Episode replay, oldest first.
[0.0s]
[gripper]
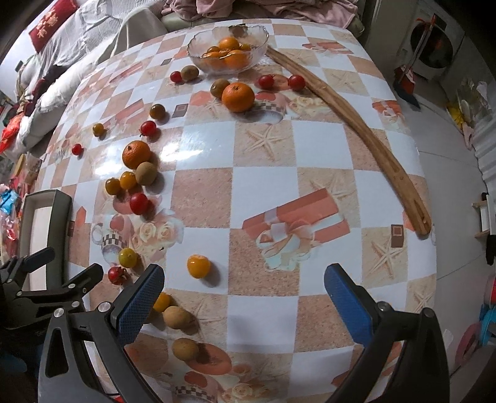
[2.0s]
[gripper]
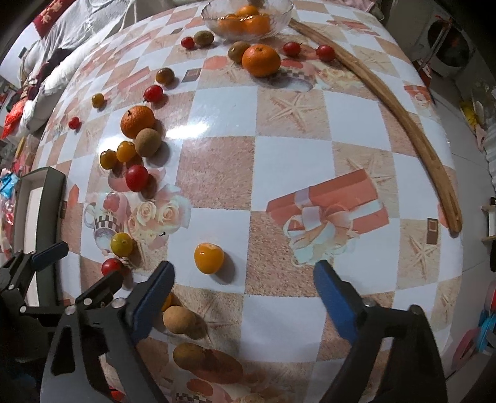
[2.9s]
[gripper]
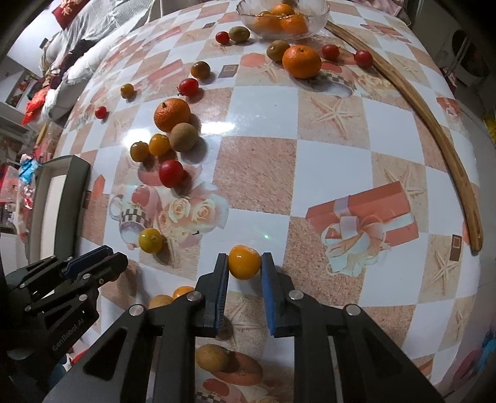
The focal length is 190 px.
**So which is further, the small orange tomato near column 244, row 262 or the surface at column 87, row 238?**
It's the surface at column 87, row 238.

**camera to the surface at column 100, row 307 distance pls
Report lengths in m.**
Its depth is about 0.17 meters.

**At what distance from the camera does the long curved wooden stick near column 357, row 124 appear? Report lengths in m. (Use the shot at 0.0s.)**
The camera is 0.18 meters from the long curved wooden stick near column 357, row 124.

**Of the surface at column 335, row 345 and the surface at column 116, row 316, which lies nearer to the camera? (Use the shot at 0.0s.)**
The surface at column 116, row 316 is nearer.

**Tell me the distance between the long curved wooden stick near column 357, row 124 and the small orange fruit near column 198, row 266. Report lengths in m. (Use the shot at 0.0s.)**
Close to 0.23 meters.

